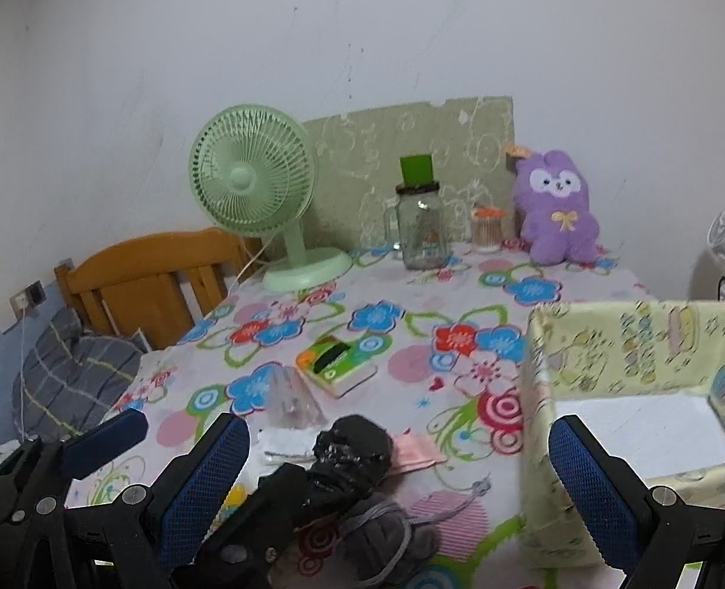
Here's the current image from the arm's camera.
Estimate depth: the yellow-green patterned fabric box at x=665, y=341. Round it. Say it as you would aloud.
Twenty centimetres.
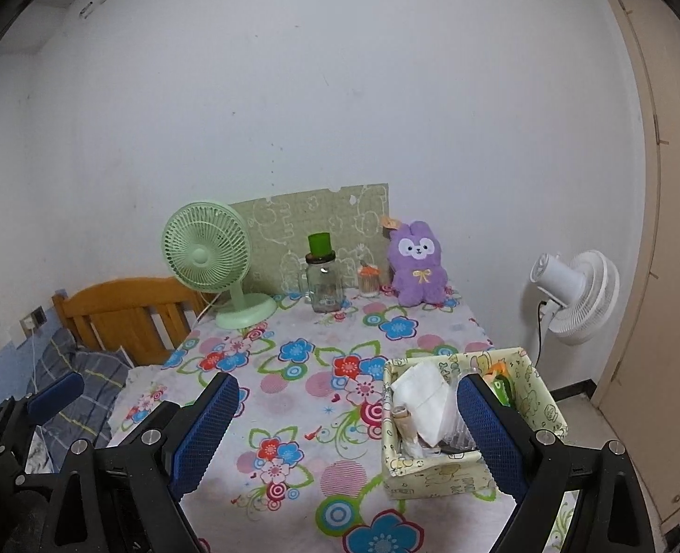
Estimate depth: the surface at x=270, y=387. Round it. Say it as you would aloud.
Forty-seven centimetres.
